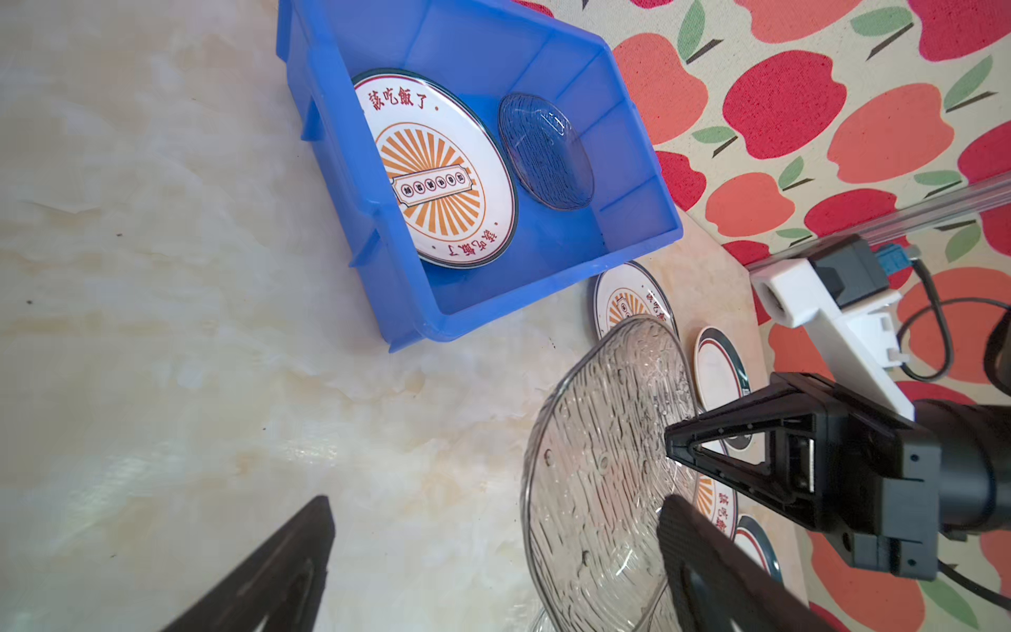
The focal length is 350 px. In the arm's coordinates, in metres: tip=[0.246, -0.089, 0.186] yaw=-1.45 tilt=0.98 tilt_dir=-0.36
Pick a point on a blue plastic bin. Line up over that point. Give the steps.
Blue plastic bin: pixel (486, 47)
Going straight down, the gripper lands at: (337, 479)
Gap right in the image ≈ 0.068 m
Gap up in the image ≈ 0.355 m
Image right, in the arm's axes = (cos(yaw), sin(yaw)) = (cos(-1.45), sin(-1.45)) = (0.121, -0.993)
Image up, in the arm's axes = (-sin(yaw), cos(yaw)) = (0.993, 0.121)
Move = gap right × image right + gap up × image up = 0.068 × (0.121, -0.993) + 0.355 × (0.993, 0.121) = (0.361, -0.025) m
New position = tip + move = (0.246, -0.089) + (0.361, -0.025) = (0.607, -0.114) m
Length of the move = √(0.361² + (-0.025)²) = 0.362 m
Lined up already (within 0.02 m)? 0.362 ≥ 0.02, so no
